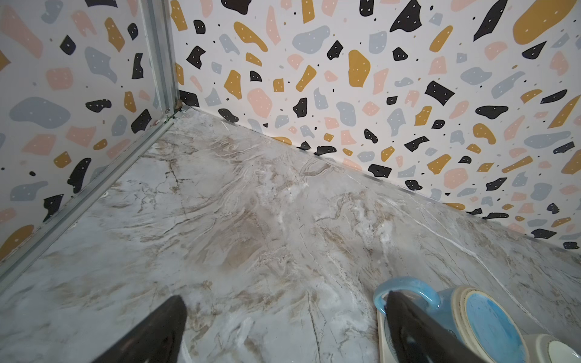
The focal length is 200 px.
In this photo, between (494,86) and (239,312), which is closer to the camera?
(239,312)

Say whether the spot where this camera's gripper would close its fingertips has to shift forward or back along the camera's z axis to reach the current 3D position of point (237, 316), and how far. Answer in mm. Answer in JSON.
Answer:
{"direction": "forward", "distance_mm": 158}

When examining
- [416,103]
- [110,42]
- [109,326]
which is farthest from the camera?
[416,103]

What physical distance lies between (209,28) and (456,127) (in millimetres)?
516

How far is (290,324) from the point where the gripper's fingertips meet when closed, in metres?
0.204

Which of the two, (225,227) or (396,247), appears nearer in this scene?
(225,227)

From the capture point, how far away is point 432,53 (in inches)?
13.52

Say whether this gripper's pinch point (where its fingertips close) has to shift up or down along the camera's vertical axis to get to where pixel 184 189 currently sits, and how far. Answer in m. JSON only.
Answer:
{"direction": "up", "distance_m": 0.049}

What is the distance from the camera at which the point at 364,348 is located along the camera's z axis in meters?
0.271

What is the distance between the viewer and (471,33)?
1.045ft

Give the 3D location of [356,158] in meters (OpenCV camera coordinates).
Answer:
(0.172, -0.071, 0.508)

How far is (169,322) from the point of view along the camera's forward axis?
82mm

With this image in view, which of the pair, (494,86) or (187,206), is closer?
(187,206)

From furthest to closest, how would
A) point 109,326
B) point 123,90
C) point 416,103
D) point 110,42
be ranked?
point 416,103 → point 123,90 → point 110,42 → point 109,326

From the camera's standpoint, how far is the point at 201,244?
293mm

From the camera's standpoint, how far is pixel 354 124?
45.1cm

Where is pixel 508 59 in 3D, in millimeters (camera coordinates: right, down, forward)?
(361, -199, 332)

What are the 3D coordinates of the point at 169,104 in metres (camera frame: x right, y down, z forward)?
(-0.262, -0.176, 0.453)

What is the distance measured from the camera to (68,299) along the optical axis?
220 millimetres

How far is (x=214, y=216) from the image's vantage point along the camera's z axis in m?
0.323

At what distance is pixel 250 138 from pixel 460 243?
51.3 cm

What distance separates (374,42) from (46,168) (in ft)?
1.726

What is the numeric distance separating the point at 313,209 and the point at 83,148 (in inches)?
15.32

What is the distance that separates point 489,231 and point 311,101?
53.1 centimetres

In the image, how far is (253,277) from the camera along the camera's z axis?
0.285m

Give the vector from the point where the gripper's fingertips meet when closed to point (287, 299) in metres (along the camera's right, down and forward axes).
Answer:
(0.000, 0.092, 0.185)

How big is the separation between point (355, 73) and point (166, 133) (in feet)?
1.241
